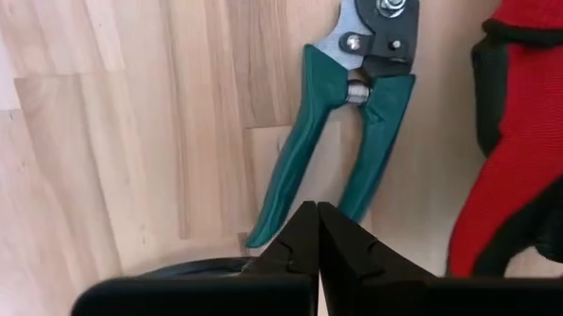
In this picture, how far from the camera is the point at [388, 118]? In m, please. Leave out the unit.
0.131

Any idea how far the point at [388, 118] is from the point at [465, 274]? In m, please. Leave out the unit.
0.068

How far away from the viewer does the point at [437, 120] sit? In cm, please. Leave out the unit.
14.6

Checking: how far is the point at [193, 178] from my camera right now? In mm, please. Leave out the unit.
145

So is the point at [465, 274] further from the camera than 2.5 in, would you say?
Yes

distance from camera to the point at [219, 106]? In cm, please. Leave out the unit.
13.9

